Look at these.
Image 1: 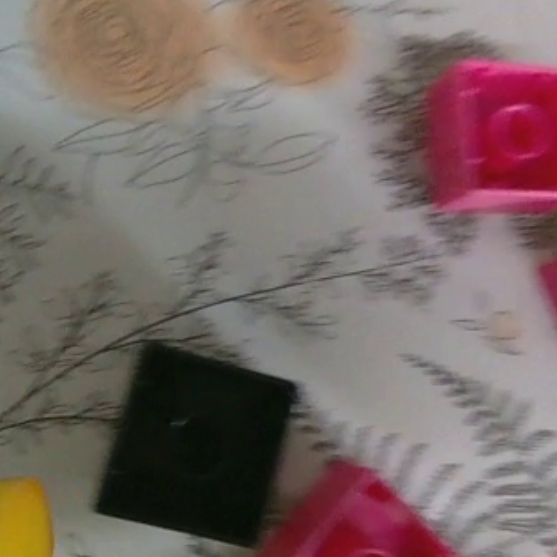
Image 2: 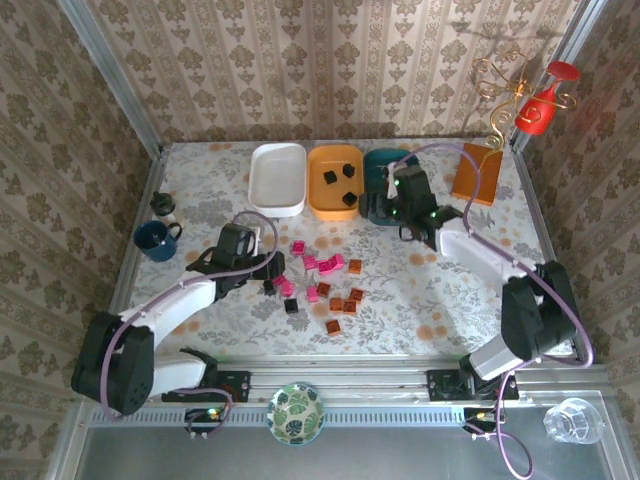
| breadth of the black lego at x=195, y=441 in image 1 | 3.1 cm |
